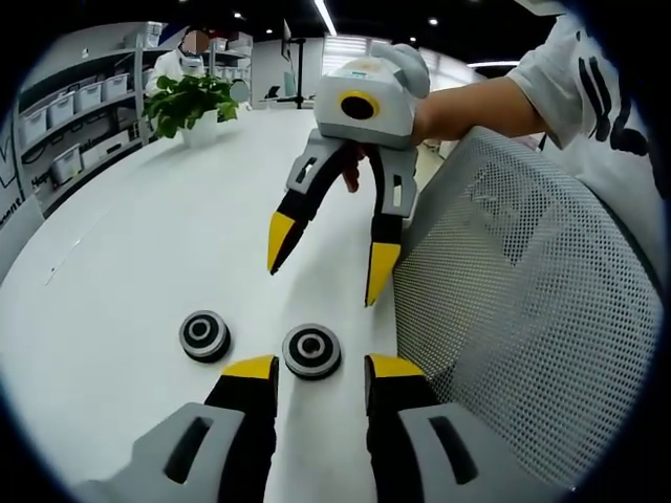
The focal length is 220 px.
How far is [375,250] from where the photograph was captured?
0.155 m

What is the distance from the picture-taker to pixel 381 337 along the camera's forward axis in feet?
0.584

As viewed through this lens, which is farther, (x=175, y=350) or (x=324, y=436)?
(x=175, y=350)

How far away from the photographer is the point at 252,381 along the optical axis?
81 mm

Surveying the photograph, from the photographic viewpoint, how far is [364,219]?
310 mm

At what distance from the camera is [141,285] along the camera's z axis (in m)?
0.185

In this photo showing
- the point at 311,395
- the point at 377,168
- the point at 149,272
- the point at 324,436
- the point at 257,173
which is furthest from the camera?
the point at 257,173

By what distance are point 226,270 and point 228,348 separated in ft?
0.301

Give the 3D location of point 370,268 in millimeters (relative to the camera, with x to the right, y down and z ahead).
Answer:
(29, 10, 156)

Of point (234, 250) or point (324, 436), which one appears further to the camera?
point (234, 250)

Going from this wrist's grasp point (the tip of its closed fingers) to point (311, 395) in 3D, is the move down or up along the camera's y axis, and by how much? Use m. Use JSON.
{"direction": "down", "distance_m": 0.044}

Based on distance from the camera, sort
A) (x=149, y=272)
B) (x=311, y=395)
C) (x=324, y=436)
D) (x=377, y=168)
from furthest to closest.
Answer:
(x=149, y=272)
(x=377, y=168)
(x=311, y=395)
(x=324, y=436)

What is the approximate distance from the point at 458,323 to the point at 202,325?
212 mm

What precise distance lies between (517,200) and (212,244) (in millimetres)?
331

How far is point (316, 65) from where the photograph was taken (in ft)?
12.396

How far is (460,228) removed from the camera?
0.656 feet

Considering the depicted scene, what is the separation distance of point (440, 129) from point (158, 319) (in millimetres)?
363

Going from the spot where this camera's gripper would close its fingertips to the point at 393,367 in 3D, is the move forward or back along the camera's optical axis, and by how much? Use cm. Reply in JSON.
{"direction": "back", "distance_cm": 2.5}

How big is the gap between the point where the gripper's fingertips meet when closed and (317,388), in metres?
0.049

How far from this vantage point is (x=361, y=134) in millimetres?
153

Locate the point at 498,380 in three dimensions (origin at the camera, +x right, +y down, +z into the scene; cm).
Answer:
(12.1, 9.0, 10.4)

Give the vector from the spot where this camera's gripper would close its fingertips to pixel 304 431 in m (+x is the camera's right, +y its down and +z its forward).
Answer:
(-0.021, 0.063, 0.000)

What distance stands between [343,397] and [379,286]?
3.43 inches

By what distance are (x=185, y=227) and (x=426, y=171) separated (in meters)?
3.042

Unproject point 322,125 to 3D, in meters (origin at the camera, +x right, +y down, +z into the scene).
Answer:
(-0.006, -0.103, 0.155)

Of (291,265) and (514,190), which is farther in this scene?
(291,265)

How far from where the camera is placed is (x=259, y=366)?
0.094 meters
